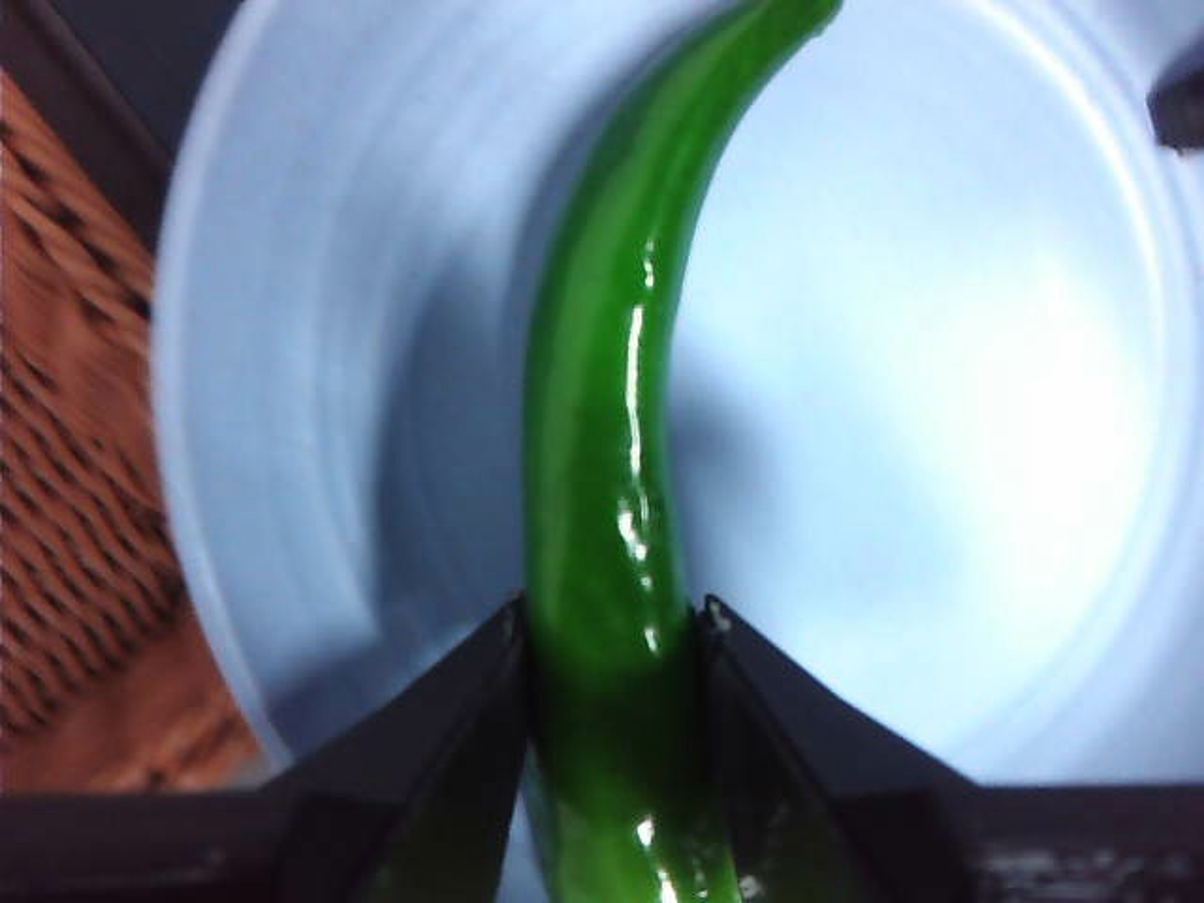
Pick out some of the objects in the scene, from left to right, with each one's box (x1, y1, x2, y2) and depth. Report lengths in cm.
- brown woven basket: [0, 75, 256, 790]; 19.8 cm
- light blue plate: [154, 0, 1204, 781]; 18.7 cm

